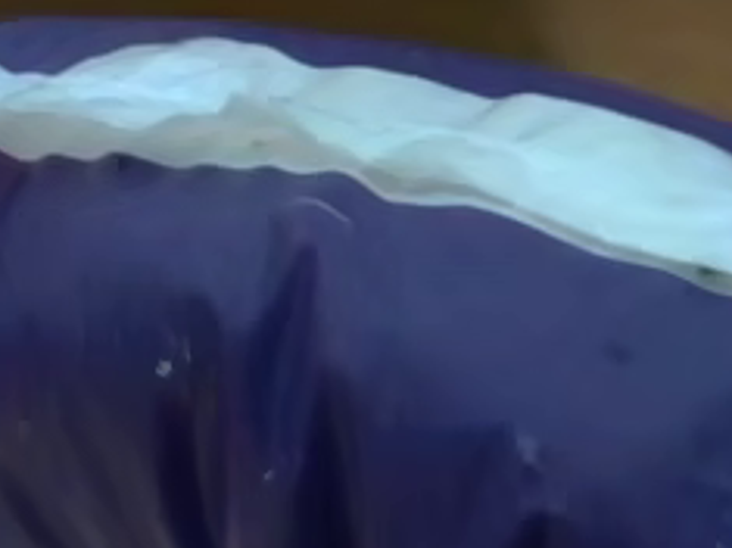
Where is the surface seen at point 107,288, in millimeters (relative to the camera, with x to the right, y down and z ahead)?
(-23, 1, 92)

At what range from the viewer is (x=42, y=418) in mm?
91

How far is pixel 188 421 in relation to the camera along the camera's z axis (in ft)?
0.281

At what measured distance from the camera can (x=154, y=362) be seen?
88 millimetres

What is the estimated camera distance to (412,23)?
19.0 centimetres

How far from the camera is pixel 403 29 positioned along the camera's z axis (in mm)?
190

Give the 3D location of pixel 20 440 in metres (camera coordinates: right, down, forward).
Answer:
(-0.031, 0.015, 0.092)

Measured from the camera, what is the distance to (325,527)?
7.6cm

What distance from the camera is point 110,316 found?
9.0 centimetres

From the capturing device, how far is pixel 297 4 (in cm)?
18.6

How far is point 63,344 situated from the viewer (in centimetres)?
9.0
